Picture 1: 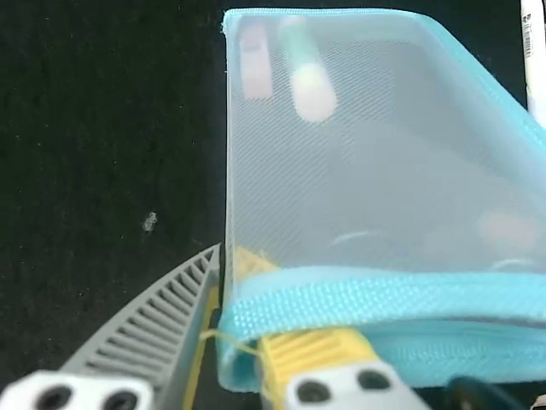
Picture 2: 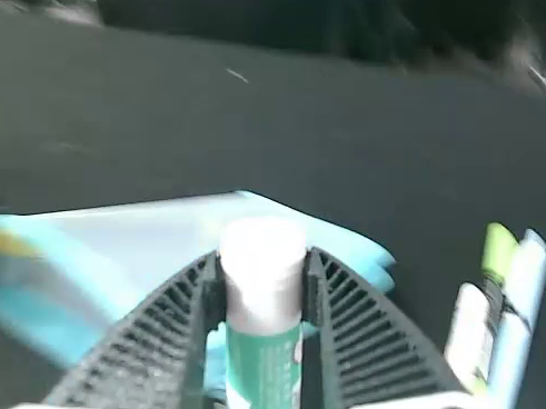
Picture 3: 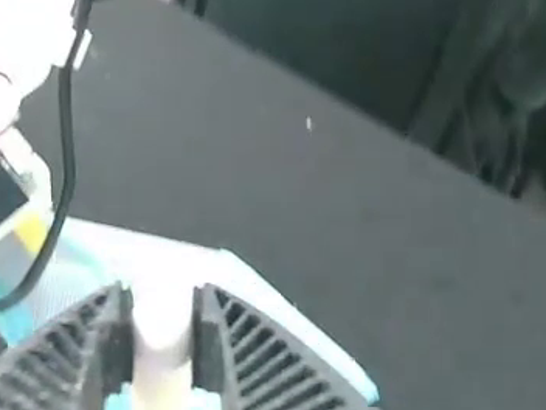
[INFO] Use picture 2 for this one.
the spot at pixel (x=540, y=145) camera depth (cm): 38.8
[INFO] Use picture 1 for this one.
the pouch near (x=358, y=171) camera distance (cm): 20.9
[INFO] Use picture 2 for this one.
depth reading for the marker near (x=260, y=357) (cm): 13.4
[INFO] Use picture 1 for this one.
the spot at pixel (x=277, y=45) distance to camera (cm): 24.0
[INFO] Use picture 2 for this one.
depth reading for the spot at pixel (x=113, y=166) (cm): 43.4
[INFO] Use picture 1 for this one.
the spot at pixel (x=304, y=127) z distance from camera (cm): 22.3
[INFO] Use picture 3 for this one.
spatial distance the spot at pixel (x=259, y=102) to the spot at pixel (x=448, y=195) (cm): 15.9
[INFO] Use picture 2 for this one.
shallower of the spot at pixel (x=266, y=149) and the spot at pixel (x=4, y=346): spot at pixel (x=4, y=346)
